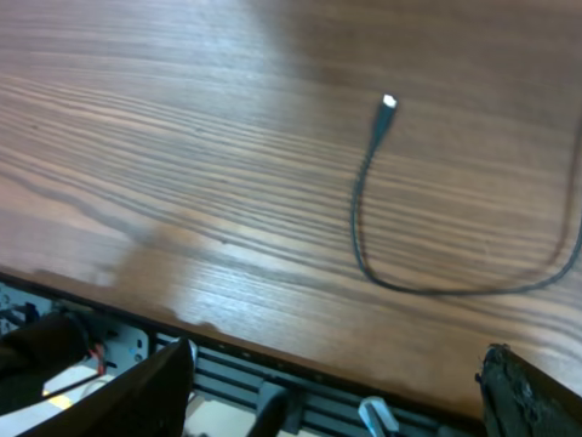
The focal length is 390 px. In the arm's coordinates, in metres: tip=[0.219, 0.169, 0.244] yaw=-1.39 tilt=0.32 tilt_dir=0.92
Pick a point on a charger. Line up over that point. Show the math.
Charger: pixel (386, 105)
Going straight down, the gripper lands at: (403, 202)
Gap right in the image ≈ -0.017 m
Gap up in the image ≈ 0.081 m
Image right, in the arm's axes = (cos(yaw), sin(yaw)) = (cos(-1.39), sin(-1.39)) = (0.180, -0.984)
Image up, in the arm's axes = (-sin(yaw), cos(yaw)) = (0.984, 0.180)
Move = gap right × image right + gap up × image up = -0.017 × (0.180, -0.984) + 0.081 × (0.984, 0.180) = (0.077, 0.031) m
Target = tip + move = (0.219, 0.169) + (0.077, 0.031) = (0.296, 0.200) m
Length of the move = √(0.077² + 0.031²) = 0.083 m
Already lined up (within 0.02 m)? 0.083 ≥ 0.02, so no
